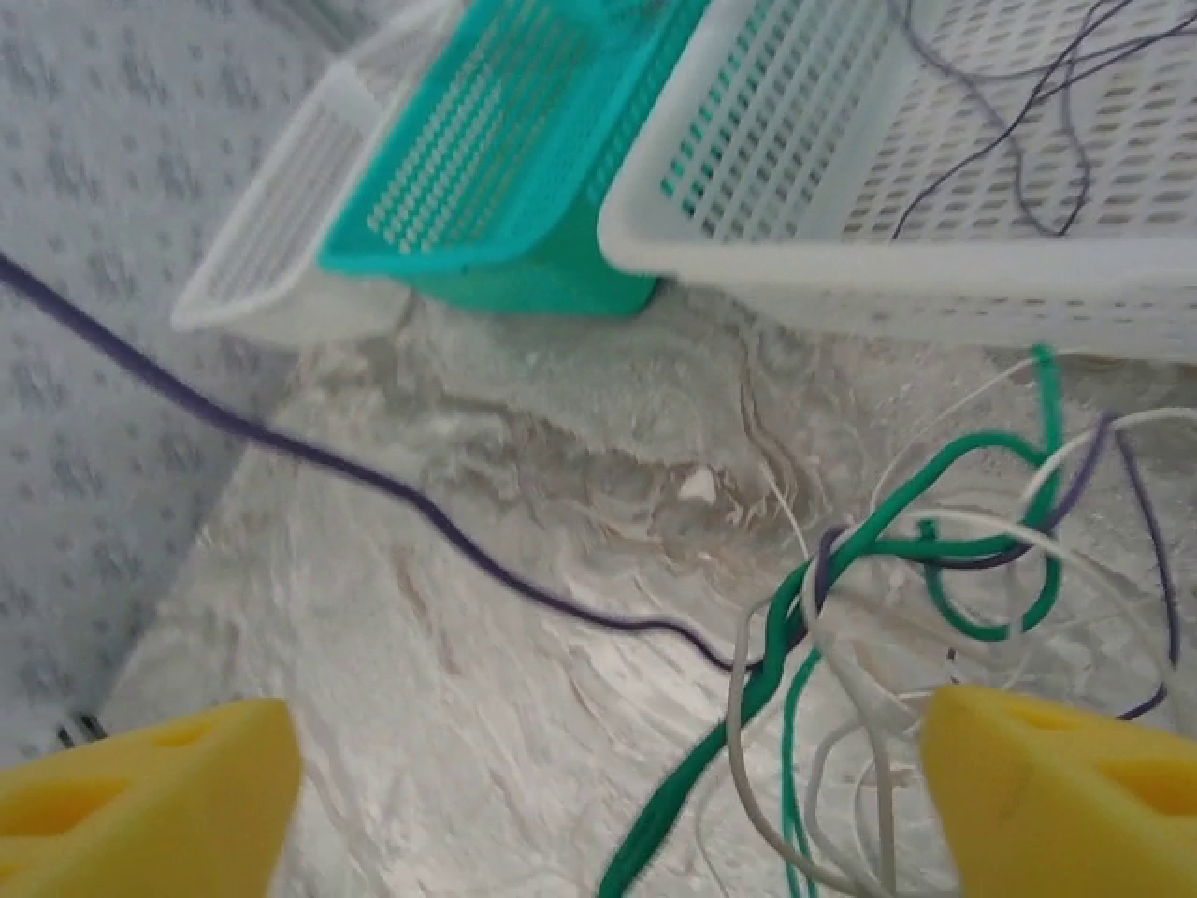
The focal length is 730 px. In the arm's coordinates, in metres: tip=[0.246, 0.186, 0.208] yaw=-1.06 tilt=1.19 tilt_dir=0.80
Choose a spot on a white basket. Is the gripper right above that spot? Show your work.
White basket: at (799, 122)
Where the gripper would land: (984, 883)
Error right in the picture ~ 0.028 m (measured parallel to the ground, though from here the point appears left of the landing spot)
Error up in the picture ~ 0.320 m
Picture right, in the arm's axes = (cos(yaw), sin(yaw)) = (cos(-1.06), sin(-1.06)) = (0.489, -0.872)
Picture up, in the arm's axes = (-sin(yaw), cos(yaw)) = (0.872, 0.489)
Move = error right * picture right + error up * picture up = 0.028 * (0.489, -0.872) + 0.320 * (0.872, 0.489) = (0.293, 0.132) m
Target = tip + move = (0.246, 0.186) + (0.293, 0.132) = (0.539, 0.318) m
Length of the move = sqrt(0.293**2 + 0.132**2) = 0.321 m
Lined up (within 0.02 m)? 0.321 >= 0.02, so no
